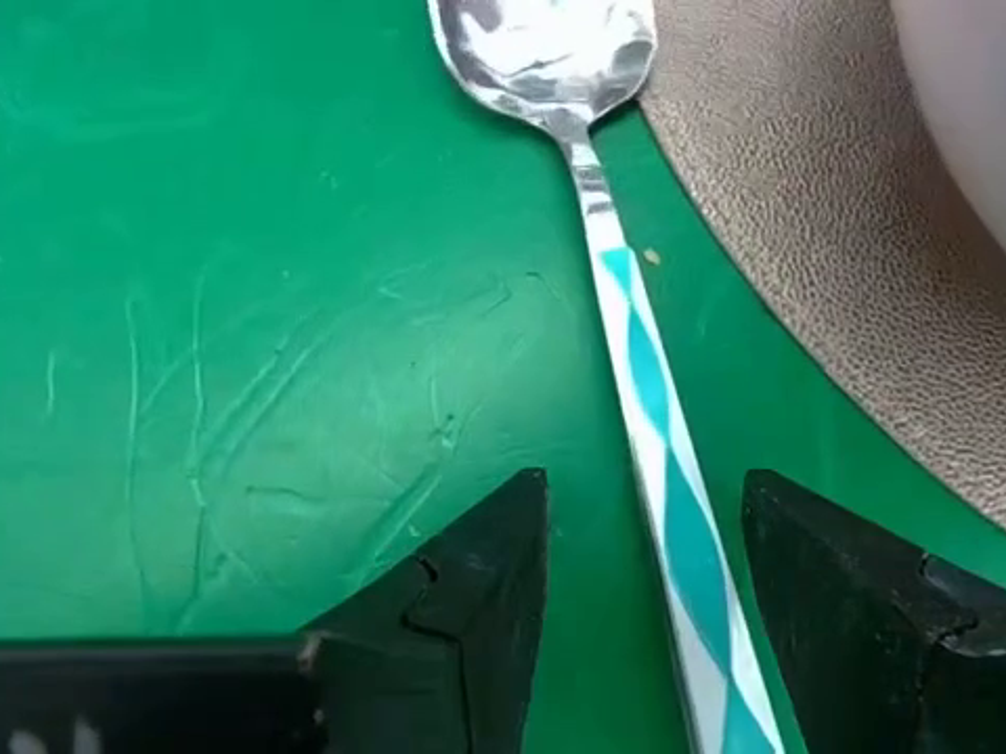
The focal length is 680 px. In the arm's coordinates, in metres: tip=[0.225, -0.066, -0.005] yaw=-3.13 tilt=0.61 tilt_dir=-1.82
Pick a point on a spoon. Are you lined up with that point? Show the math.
Spoon: pixel (627, 334)
Spot straight below the gripper: (640, 503)
Gap right in the picture: about -0.002 m
Gap up in the picture: about 0.030 m
Picture right, in the arm's axes = (cos(yaw), sin(yaw)) = (cos(-3.13), sin(-3.13)) = (-1.000, -0.012)
Picture up, in the arm's axes = (-sin(yaw), cos(yaw)) = (0.012, -1.000)
Move = gap right * picture right + gap up * picture up = -0.002 * (-1.000, -0.012) + 0.030 * (0.012, -1.000) = (0.002, -0.030) m
Goal = tip + move = (0.225, -0.066) + (0.002, -0.030) = (0.227, -0.096) m
Distance to move = sqrt(0.002^2 + (-0.030)^2) = 0.030 m
Lined up (within 0.02 m)? 0.030 >= 0.02, so no
